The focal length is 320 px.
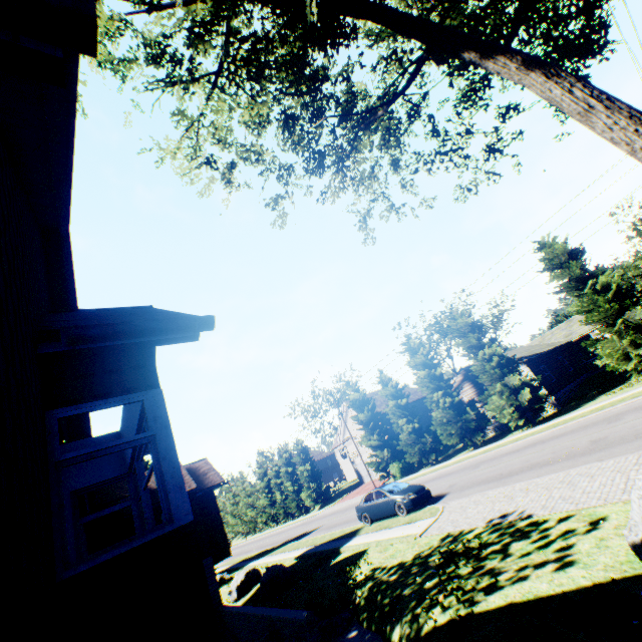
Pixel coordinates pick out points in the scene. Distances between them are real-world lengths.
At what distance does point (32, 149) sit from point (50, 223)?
4.24 m

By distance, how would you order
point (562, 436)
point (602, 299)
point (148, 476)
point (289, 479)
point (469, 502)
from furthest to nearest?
point (289, 479)
point (602, 299)
point (562, 436)
point (469, 502)
point (148, 476)

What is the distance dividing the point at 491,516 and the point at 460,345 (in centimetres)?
1813

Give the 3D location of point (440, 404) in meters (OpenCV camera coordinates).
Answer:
(10.88, 7.60, 29.14)

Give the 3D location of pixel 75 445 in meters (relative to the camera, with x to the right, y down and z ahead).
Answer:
(-4.98, 2.54, 6.52)

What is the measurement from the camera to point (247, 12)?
35.0ft

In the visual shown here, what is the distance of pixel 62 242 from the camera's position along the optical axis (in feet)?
23.1

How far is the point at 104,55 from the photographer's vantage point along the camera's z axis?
35.3 ft

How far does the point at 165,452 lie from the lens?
3723 millimetres

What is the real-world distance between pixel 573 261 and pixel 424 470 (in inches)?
832

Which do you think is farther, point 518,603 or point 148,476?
point 518,603

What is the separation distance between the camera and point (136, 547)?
3.15 metres

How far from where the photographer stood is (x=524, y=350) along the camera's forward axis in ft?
110

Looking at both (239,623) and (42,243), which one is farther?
(239,623)

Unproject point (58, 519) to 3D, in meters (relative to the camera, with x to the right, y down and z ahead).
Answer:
(-2.46, 1.86, 3.01)

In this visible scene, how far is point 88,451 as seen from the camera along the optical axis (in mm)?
3406

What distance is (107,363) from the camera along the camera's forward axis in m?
4.00

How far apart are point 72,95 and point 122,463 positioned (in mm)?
6799

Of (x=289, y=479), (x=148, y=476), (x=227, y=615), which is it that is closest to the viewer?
(x=148, y=476)

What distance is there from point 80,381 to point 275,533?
173 ft

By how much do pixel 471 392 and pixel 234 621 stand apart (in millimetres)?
26335

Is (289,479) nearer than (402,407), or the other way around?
(402,407)

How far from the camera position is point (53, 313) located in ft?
19.4
